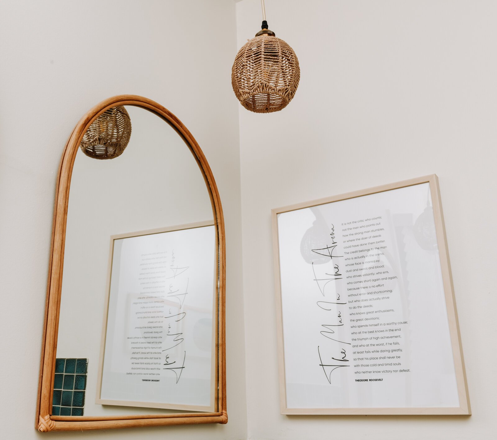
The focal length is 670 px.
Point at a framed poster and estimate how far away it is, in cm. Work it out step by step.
Pixel: (367, 305)
Edge pixels: (356, 192), (377, 413)
Span in the image = √((377 − 356)² + (413 − 192)²) = 222 px
Real span ≈ 66.2 cm
Depth = focal length × real span ÷ span in the image = 670 × 66.2 ÷ 222 = 199.8 cm
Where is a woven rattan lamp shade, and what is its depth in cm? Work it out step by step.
Pixel: (265, 73)
Edge pixels: (261, 112), (270, 31)
Span in the image = √((270 − 261)² + (112 − 31)²) = 81 px
Real span ≈ 22.3 cm
Depth = focal length × real span ÷ span in the image = 670 × 22.3 ÷ 81 = 184.5 cm
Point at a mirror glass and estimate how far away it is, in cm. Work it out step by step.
Pixel: (139, 282)
Edge pixels: (129, 414), (146, 111)
Span in the image = √((146 − 129)² + (414 − 111)²) = 303 px
Real span ≈ 82.4 cm
Depth = focal length × real span ÷ span in the image = 670 × 82.4 ÷ 303 = 182.2 cm
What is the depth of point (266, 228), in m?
2.302
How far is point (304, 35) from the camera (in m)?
2.425
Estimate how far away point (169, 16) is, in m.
2.165
